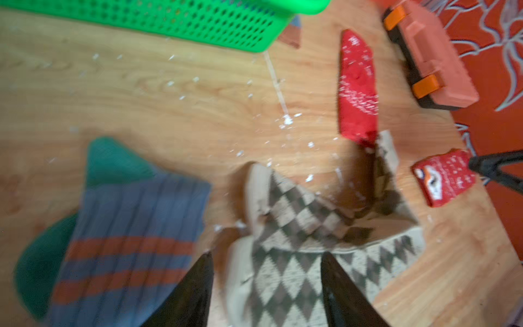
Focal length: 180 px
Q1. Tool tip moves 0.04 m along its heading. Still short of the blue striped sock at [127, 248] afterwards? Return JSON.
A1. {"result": false}

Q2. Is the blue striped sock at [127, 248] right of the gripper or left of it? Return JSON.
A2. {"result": "left"}

